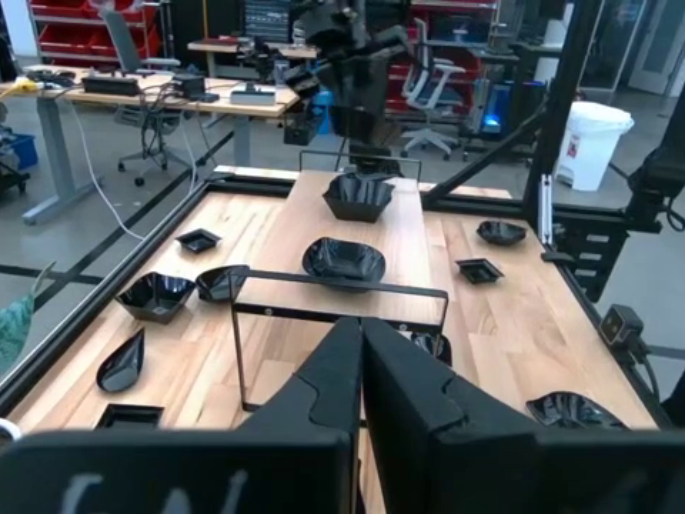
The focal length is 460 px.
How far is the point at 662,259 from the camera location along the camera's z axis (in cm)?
282.4

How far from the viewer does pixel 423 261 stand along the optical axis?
53.4cm

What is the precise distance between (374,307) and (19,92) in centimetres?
254.5

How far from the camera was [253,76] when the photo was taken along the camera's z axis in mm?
3753

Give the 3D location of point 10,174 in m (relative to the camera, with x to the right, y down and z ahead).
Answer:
(-2.122, -0.524, 2.841)

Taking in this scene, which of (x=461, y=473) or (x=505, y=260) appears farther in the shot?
(x=505, y=260)

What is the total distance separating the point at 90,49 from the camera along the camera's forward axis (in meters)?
4.316

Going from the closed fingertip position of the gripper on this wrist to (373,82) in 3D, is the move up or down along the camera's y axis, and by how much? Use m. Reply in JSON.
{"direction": "up", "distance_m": 0.255}

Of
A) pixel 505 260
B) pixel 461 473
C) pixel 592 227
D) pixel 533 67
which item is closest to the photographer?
pixel 461 473

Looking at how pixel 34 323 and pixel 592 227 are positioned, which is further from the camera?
pixel 34 323

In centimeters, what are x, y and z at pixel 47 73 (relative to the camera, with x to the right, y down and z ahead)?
(-160.8, -100.0, 243.9)

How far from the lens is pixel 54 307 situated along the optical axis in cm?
195.8

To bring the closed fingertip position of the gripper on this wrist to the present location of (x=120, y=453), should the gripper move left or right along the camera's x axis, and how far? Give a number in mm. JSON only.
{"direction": "left", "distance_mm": 22}

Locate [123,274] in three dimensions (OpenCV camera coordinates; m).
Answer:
(-0.341, 0.028, 0.702)

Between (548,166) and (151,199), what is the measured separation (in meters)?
2.565

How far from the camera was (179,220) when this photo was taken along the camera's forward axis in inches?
35.35

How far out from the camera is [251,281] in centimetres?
47.2

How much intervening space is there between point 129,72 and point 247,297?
2877 millimetres

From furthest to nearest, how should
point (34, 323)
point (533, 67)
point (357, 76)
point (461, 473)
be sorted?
point (533, 67), point (34, 323), point (357, 76), point (461, 473)

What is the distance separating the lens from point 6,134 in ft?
9.534

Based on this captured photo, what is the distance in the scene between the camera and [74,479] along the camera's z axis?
34mm

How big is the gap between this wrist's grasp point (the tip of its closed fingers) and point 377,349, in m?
0.021

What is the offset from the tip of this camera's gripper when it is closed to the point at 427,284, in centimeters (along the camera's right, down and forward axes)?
(8.4, 0.9, 38.3)

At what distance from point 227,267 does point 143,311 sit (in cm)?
16.7

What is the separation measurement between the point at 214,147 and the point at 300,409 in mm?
3644

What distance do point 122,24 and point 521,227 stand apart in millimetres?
3080
